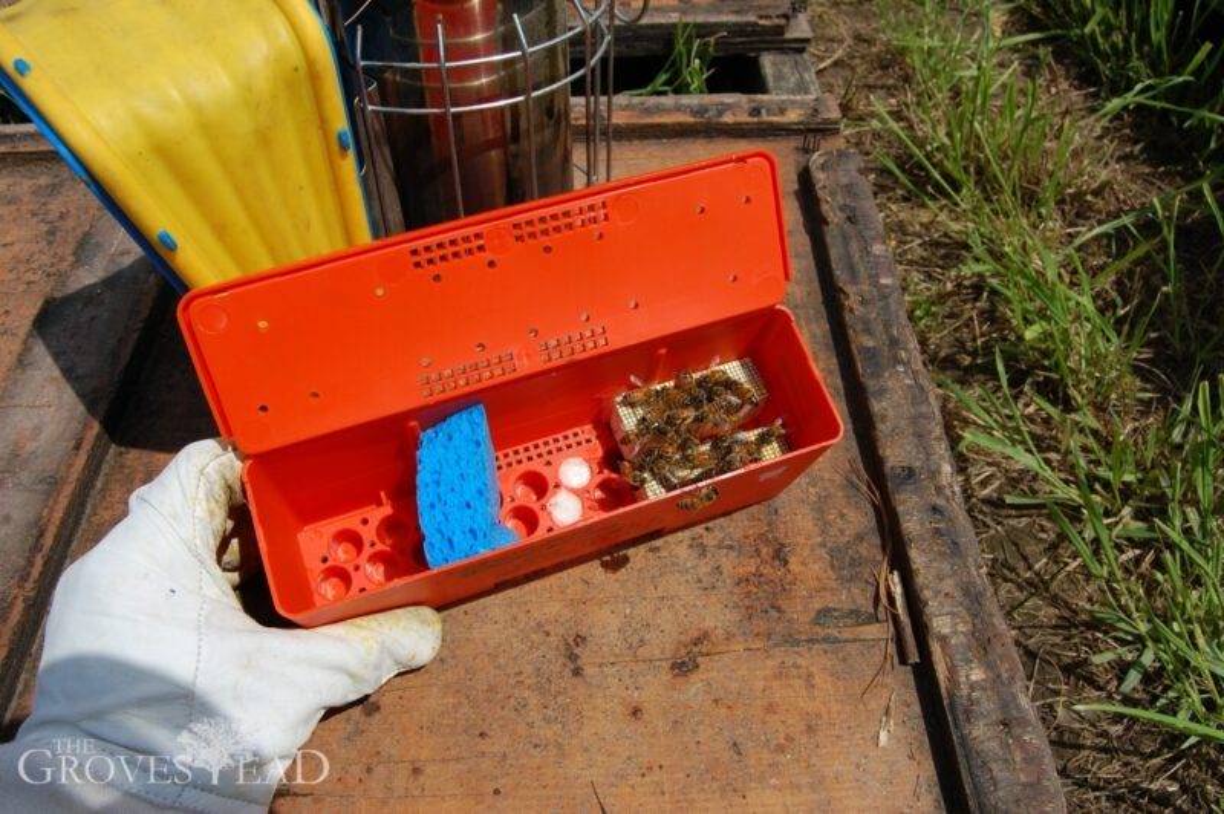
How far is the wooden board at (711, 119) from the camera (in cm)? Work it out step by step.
Edges: (610, 115), (841, 114)
Actual size ~ 13.9 cm
Apparent size = sqrt((841 - 610)**2 + (115 - 114)**2) = 231 px
Focal length ~ 1060 px
Depth = focal length * actual size / apparent size = 1060 * 13.9 / 231 = 63.8 cm
